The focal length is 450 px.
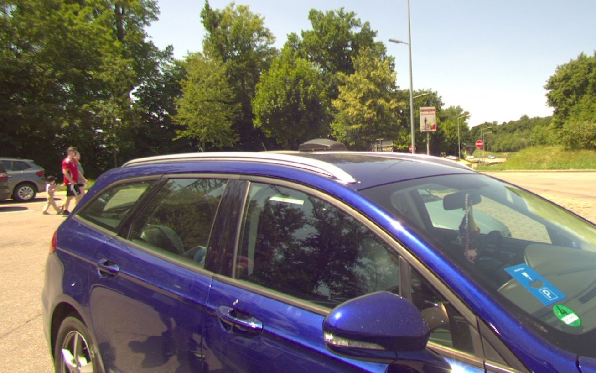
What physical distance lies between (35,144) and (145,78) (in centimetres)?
1360

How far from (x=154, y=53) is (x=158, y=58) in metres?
0.69

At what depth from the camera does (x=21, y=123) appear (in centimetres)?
2564

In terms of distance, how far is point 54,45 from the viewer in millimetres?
30150

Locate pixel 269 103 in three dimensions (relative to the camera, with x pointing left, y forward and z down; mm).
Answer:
(2066, 34689, -6115)

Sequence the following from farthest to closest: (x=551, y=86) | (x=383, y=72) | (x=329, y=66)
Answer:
(x=329, y=66) > (x=551, y=86) > (x=383, y=72)

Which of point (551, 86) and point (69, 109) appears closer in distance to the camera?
point (69, 109)

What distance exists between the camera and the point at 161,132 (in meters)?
39.5

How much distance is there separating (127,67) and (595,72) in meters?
42.1

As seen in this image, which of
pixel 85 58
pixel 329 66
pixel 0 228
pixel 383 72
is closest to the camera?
pixel 0 228

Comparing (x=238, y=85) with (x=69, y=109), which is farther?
(x=238, y=85)

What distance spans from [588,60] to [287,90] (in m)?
35.1

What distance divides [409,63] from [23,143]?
75.5 ft

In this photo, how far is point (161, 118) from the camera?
136 feet

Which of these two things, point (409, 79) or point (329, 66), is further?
point (329, 66)

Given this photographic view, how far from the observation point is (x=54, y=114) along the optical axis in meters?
25.9

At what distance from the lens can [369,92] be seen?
24033 mm

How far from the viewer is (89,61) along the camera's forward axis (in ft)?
96.6

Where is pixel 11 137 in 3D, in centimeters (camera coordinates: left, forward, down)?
(1619, 2751, -279)

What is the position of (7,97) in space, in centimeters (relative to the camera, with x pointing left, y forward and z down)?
(1613, 2684, -490)

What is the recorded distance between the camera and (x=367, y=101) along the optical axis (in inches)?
976

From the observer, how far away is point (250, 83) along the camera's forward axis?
54056 mm

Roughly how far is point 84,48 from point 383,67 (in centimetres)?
1854
